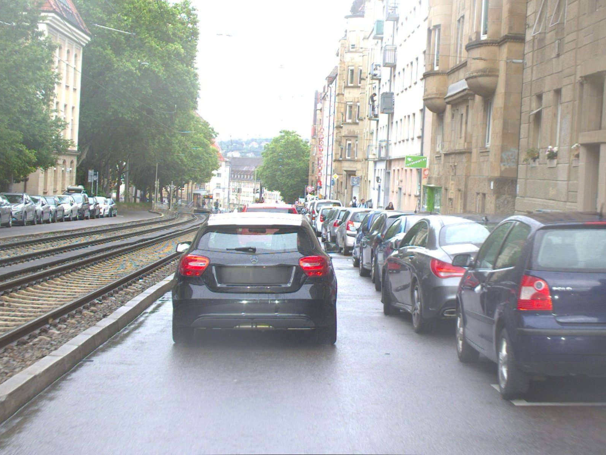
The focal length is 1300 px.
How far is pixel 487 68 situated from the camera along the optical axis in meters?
40.1

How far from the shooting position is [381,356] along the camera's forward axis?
42.5 feet

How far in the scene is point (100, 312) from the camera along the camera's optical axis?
17.4 metres

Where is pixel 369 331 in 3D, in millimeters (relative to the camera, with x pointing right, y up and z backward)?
(801, -1246, -15604)

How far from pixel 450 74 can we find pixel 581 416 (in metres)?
42.7

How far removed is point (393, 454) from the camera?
7993mm

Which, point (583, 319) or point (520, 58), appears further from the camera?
point (520, 58)

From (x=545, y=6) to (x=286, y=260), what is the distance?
2255 centimetres

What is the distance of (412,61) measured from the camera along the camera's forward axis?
72672mm

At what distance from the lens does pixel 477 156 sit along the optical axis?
145 feet

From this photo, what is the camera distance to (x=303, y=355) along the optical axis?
13.2m

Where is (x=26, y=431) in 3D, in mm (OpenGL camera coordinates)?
(-1832, -1342, -8599)

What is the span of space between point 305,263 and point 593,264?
13.3 feet

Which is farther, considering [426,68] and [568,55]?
[426,68]

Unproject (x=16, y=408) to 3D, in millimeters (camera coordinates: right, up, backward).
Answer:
(-1983, -1241, -8985)

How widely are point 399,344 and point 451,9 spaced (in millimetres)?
39097

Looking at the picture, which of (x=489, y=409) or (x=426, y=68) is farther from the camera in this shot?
(x=426, y=68)

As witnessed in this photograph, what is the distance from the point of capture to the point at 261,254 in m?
13.2

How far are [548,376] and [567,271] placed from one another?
0.79m

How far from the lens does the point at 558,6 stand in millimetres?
33336

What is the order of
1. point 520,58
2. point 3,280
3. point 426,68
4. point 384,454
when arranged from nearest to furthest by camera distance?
1. point 384,454
2. point 3,280
3. point 520,58
4. point 426,68

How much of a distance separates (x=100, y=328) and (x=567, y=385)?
6.67m

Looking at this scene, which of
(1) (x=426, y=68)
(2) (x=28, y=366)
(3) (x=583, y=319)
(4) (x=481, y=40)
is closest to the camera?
(3) (x=583, y=319)
